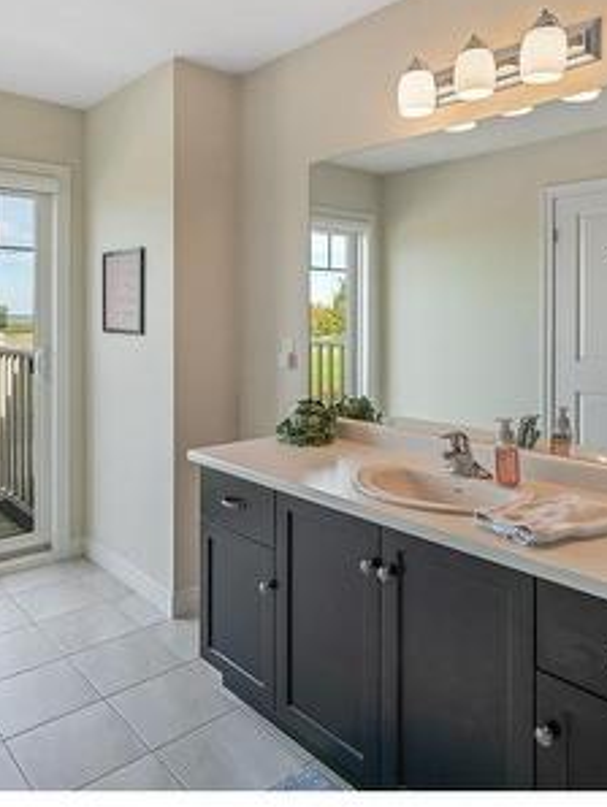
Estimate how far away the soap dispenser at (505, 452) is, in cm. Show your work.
Opposite edges: (507, 417), (507, 488)
Actual size ≈ 20.0 cm
Size in pixels = 488 - 417 = 71 px
Focal length ≈ 610 px
Depth = focal length · actual size / size in pixels = 610 · 20.0 / 71 = 171.8 cm
